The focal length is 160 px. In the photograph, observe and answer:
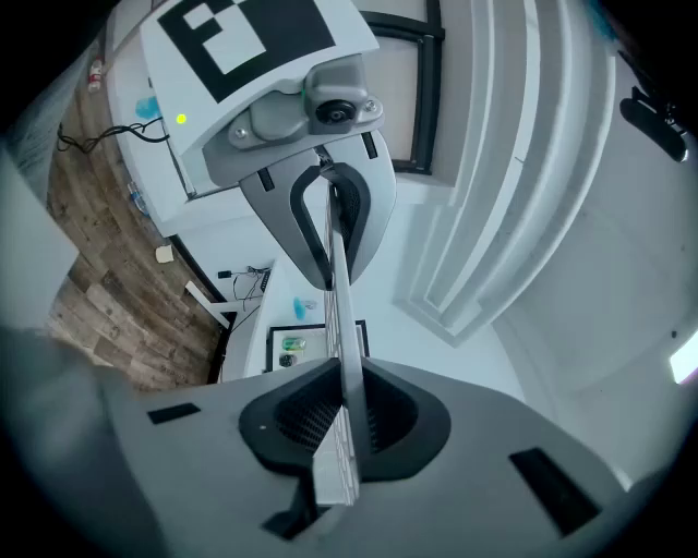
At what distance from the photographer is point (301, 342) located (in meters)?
0.77

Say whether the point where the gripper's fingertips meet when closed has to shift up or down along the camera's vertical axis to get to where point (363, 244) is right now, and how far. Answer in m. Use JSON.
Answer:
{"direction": "up", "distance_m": 0.076}

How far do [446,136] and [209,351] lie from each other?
7.324 ft

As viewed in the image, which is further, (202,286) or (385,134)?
(202,286)

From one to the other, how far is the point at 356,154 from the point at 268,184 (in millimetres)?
53

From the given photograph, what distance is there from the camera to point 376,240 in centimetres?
11.4

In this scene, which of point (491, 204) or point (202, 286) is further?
point (202, 286)

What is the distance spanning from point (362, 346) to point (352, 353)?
0.68 metres

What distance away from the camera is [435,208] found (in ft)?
3.01

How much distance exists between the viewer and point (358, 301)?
146.7cm

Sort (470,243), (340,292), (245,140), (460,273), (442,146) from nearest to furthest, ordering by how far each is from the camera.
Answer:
(245,140), (340,292), (442,146), (470,243), (460,273)

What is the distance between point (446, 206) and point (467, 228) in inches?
10.64

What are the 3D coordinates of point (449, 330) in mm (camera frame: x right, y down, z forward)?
(917, 483, 1297)

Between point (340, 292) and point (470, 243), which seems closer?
point (340, 292)

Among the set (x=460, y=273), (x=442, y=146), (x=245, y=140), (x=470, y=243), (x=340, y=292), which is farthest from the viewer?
(x=460, y=273)

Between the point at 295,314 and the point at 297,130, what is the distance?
123.7 centimetres

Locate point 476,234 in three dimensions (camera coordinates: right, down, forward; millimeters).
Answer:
(885, -290, 946)

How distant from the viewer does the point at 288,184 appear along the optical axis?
0.08m

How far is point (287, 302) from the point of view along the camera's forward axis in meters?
1.07

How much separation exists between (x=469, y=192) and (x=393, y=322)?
1.15 m

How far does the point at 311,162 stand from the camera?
8.0 centimetres

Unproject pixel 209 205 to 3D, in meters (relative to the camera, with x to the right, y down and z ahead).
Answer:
(-0.730, -0.381, 0.682)

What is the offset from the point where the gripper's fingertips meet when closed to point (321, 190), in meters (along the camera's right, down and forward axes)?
(-0.116, -0.460, 0.607)

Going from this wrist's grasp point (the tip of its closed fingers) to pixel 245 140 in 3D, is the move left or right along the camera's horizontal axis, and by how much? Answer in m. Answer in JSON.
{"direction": "left", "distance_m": 0.044}

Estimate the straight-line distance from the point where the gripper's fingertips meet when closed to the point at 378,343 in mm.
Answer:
1285

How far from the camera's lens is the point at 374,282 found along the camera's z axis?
133.0 centimetres

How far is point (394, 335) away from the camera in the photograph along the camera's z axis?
1.31 meters
